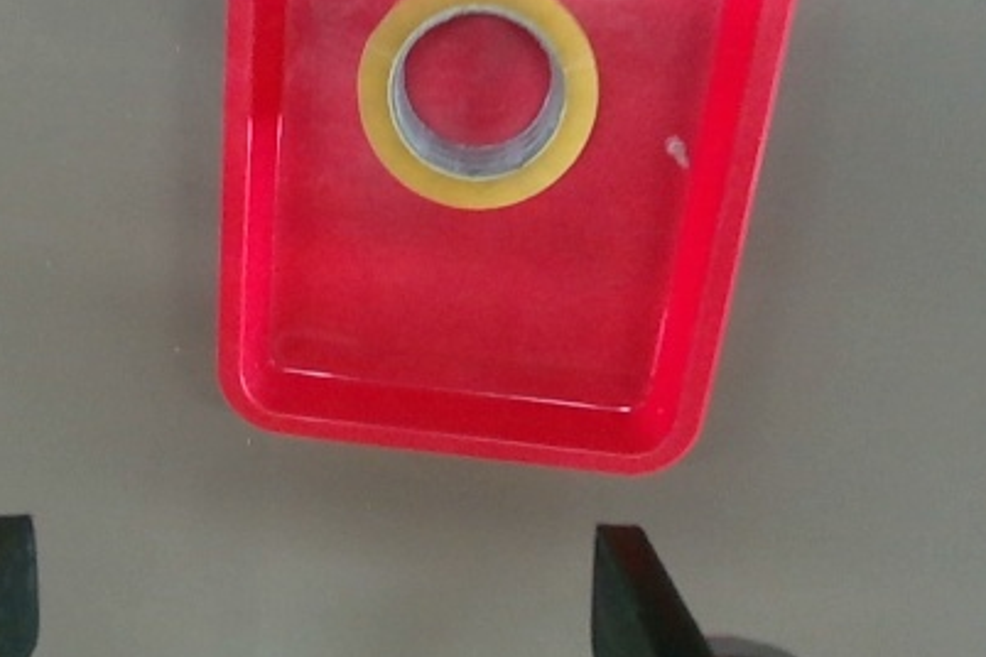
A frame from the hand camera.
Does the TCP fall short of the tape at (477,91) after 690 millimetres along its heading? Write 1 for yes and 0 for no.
0
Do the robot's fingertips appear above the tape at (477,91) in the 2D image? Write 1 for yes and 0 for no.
0
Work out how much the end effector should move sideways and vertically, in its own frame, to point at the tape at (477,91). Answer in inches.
right by 2.4 inches, up by 3.0 inches
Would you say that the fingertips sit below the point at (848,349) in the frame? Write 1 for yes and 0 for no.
1
